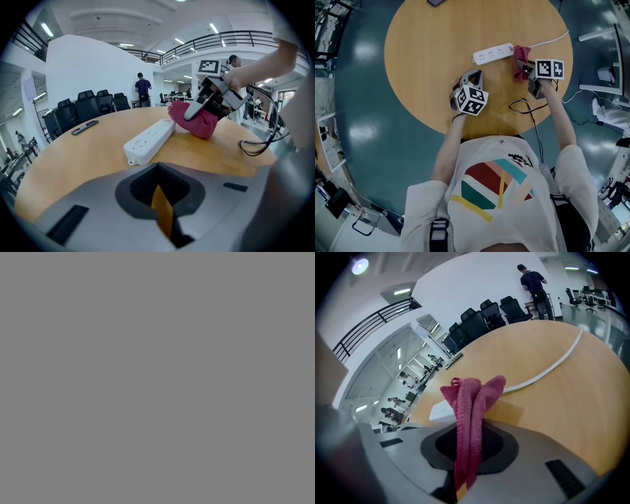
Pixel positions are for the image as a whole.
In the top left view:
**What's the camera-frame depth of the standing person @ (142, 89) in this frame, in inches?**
87.7in.

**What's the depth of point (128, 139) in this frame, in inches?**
8.5in.

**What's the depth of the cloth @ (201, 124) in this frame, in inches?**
7.2in.

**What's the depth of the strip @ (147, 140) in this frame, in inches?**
6.3in.

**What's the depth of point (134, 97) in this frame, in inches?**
105.2in.

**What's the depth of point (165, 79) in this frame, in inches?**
210.1in.

